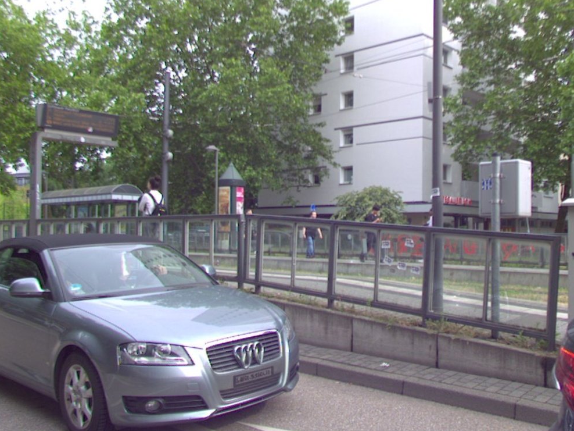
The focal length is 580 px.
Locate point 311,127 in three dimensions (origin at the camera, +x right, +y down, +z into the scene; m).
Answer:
(1.91, -6.25, 42.59)

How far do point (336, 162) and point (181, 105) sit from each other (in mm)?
12445

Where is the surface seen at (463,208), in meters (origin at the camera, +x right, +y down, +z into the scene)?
(12.11, -0.48, 38.97)

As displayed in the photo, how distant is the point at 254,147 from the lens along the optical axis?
3817 cm

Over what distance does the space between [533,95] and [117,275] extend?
3171 cm

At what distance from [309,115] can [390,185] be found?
9678 millimetres

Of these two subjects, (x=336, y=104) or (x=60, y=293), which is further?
(x=336, y=104)

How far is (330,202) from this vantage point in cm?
4443

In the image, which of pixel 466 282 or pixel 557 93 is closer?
pixel 466 282

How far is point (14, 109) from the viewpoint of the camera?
43.5 m

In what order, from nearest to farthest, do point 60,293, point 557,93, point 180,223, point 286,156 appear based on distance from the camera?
point 60,293 → point 180,223 → point 557,93 → point 286,156

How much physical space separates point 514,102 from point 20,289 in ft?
105

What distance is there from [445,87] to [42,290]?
4.00 metres

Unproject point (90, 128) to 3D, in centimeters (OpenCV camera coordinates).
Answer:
(-412, -179, 1257)

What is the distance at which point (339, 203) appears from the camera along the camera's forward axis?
36433 millimetres

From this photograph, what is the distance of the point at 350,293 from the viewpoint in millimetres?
7154

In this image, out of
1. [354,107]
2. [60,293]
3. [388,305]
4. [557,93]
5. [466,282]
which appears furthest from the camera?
[354,107]

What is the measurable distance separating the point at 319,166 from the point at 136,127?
14.6 metres

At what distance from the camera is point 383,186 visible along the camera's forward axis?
4098 cm

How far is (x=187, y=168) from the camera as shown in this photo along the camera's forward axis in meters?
49.6

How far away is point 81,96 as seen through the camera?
4399cm

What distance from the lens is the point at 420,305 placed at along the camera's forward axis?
6298mm

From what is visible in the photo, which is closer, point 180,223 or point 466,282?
point 180,223
